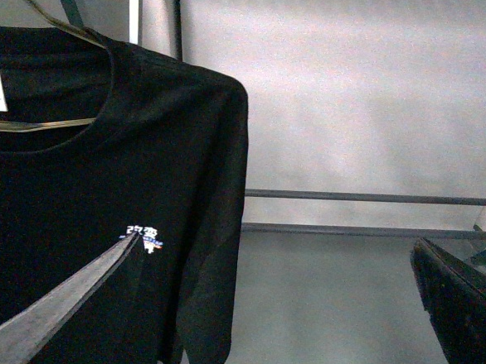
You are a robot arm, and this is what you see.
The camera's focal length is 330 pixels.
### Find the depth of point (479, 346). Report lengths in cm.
7.4 centimetres

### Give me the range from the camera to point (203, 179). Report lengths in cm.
31.8 centimetres

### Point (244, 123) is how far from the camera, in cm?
30.6 centimetres

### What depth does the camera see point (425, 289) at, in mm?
93 millimetres

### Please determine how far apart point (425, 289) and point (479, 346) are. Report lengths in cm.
2.0 centimetres

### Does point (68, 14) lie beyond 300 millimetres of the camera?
yes

